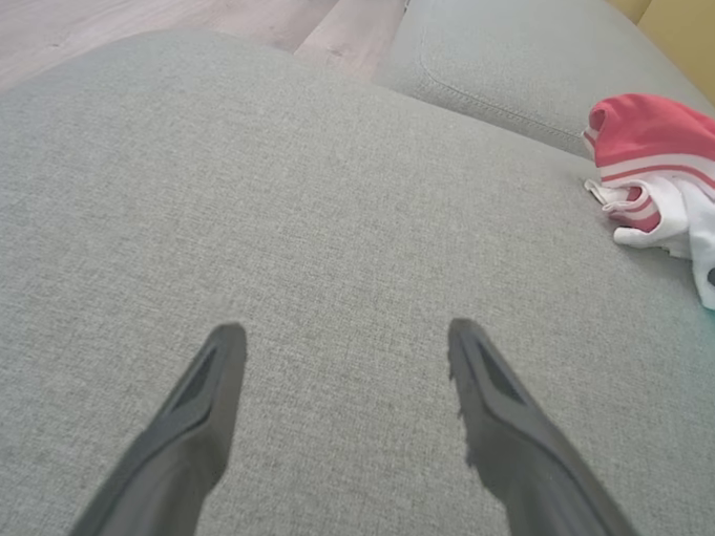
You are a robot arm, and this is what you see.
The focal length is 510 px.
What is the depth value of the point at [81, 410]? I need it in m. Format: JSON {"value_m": 0.169}
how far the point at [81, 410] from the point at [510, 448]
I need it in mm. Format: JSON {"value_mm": 151}
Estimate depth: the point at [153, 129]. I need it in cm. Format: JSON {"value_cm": 29.7}
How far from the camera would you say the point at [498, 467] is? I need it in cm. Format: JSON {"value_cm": 8.0}
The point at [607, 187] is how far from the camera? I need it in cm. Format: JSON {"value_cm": 37.5}
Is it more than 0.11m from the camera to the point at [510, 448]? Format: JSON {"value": false}
